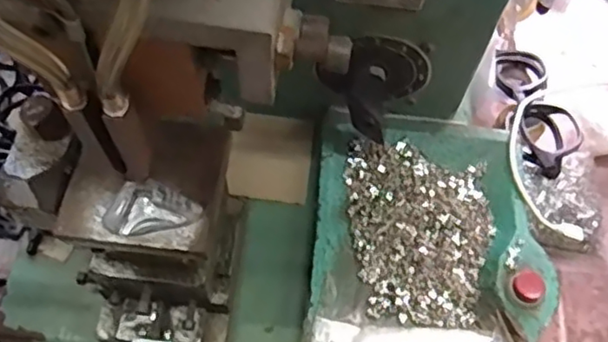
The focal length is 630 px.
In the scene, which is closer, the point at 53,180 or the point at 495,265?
the point at 53,180

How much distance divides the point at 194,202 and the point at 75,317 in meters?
0.176

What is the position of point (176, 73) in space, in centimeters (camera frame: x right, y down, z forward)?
(-4.5, -3.5, 22.2)

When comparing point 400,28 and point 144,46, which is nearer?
point 144,46

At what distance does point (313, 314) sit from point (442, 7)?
0.681 ft

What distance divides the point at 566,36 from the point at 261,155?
1.099 ft

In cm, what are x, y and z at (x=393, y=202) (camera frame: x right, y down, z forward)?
(6.5, 2.2, 45.0)

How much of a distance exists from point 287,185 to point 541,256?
0.187 metres

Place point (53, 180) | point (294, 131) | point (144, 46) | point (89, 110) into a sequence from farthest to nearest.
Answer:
point (294, 131) > point (53, 180) > point (89, 110) > point (144, 46)

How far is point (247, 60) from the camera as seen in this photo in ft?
0.682

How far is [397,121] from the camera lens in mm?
469

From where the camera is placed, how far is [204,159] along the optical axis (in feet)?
1.064

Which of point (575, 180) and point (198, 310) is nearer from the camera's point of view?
point (198, 310)

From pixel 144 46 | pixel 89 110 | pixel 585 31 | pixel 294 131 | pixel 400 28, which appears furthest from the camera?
pixel 585 31

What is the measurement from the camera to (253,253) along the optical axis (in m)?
0.459

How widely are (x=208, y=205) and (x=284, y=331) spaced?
0.504ft

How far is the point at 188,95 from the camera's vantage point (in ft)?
0.769

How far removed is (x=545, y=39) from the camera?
0.594 metres

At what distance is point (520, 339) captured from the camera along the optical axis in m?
0.409

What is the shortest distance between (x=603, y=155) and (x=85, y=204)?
0.433 metres

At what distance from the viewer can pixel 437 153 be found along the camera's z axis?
0.471m

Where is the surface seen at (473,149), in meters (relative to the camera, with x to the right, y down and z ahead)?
(0.128, -0.017, 0.470)

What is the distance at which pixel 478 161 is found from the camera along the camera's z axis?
0.469 m
